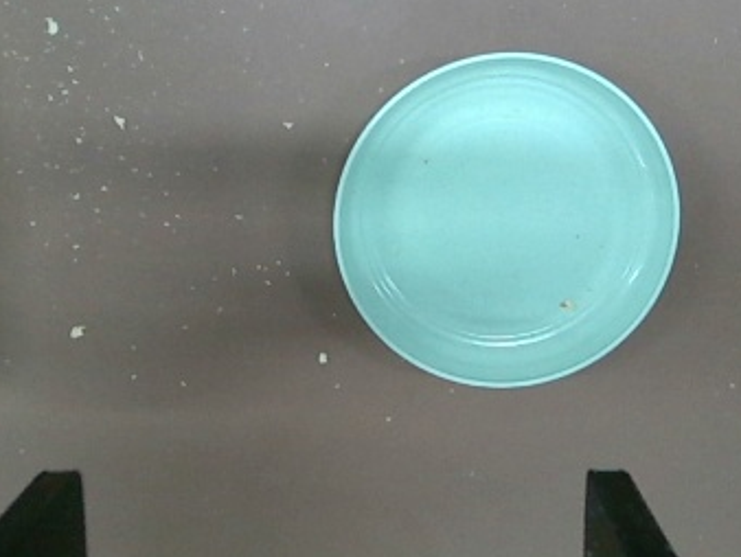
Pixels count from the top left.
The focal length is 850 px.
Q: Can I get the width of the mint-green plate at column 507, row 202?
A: 198 mm
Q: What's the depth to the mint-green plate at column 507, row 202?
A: Depth: 503 mm.
